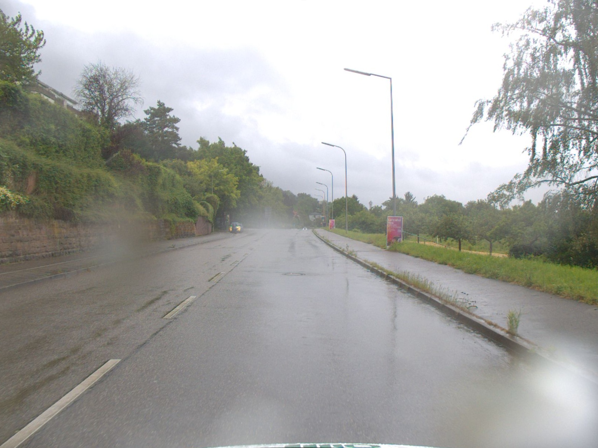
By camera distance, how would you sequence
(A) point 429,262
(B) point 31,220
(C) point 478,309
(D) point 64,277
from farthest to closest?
(B) point 31,220
(A) point 429,262
(D) point 64,277
(C) point 478,309

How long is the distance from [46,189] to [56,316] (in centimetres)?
1735

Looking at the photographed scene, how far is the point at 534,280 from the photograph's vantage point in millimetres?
12816

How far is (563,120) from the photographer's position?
68.3 ft

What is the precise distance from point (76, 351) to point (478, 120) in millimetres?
20219

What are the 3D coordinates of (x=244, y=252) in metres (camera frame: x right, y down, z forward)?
(-2.78, 1.39, 31.07)

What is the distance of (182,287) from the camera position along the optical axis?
46.9 ft

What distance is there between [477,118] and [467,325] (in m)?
15.9

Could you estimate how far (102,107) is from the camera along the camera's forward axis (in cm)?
3782

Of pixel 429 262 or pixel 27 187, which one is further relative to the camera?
pixel 27 187

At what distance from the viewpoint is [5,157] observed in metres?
21.2

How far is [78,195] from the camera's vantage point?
2918 centimetres

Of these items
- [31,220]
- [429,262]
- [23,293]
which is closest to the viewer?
[23,293]

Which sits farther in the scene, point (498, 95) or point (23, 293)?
point (498, 95)

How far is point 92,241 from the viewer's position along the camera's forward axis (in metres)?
28.7

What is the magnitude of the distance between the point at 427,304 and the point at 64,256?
17.7 meters

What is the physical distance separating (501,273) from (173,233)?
3626 centimetres

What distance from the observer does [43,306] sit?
1120 centimetres

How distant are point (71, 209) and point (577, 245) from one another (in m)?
21.5

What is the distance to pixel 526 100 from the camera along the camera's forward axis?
71.4 ft

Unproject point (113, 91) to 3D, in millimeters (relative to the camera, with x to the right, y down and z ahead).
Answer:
(-11596, -7911, 37760)

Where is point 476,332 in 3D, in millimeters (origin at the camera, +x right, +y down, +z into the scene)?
(2608, 1526, 8873)

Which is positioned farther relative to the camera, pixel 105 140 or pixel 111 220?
pixel 105 140
